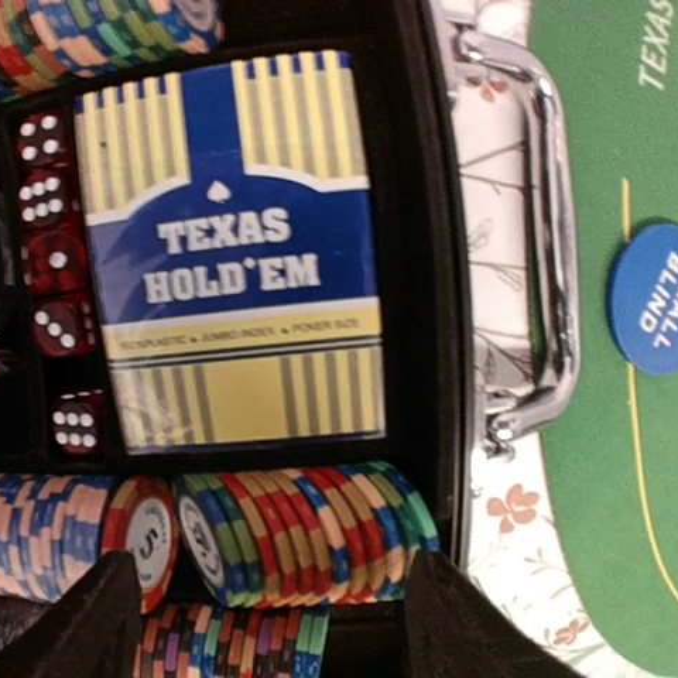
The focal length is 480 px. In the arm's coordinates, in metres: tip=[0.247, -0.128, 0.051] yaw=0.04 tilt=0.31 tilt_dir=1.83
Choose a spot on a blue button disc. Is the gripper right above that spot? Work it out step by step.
Blue button disc: pixel (663, 290)
Going straight down, the gripper lands at: (276, 556)
Gap right in the image ≈ 0.121 m
Gap up in the image ≈ 0.062 m
Image right, in the arm's axes = (cos(yaw), sin(yaw)) = (cos(0.04), sin(0.04)) = (0.999, 0.040)
Image up, in the arm's axes = (-sin(yaw), cos(yaw)) = (-0.040, 0.999)
Move = gap right · image right + gap up · image up = 0.121 · (0.999, 0.040) + 0.062 · (-0.040, 0.999) = (0.118, 0.067) m
Target = tip + move = (0.247, -0.128) + (0.118, 0.067) = (0.365, -0.061) m
Length of the move = √(0.118² + 0.067²) = 0.136 m
Lined up (within 0.02 m)? 0.136 ≥ 0.02, so no
